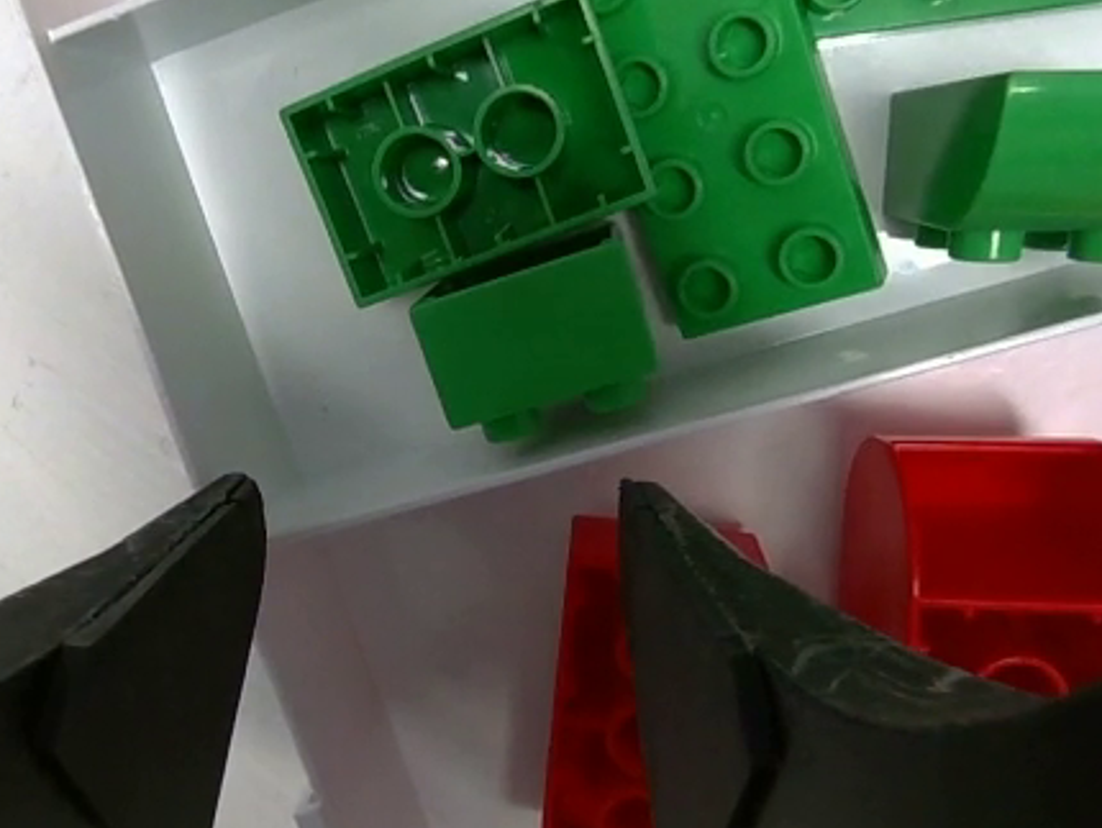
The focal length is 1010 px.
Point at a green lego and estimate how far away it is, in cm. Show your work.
Location: (757, 226)
Opposite edges: (636, 128), (818, 68)
Size in pixels = sqrt((818 - 636)^2 + (128 - 68)^2) = 192 px
Actual size ≈ 2.7 cm
Distance from the camera = focal length * actual size / size in pixels = 1010 * 2.7 / 192 = 14.2 cm
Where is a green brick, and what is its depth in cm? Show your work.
Location: (477, 147)
Opposite edges: (321, 209), (619, 90)
Size in pixels = sqrt((619 - 321)^2 + (209 - 90)^2) = 321 px
Actual size ≈ 4.7 cm
Distance from the camera = focal length * actual size / size in pixels = 1010 * 4.7 / 321 = 14.8 cm
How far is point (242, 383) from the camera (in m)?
0.172
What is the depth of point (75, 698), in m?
0.081
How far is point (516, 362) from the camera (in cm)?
14.3
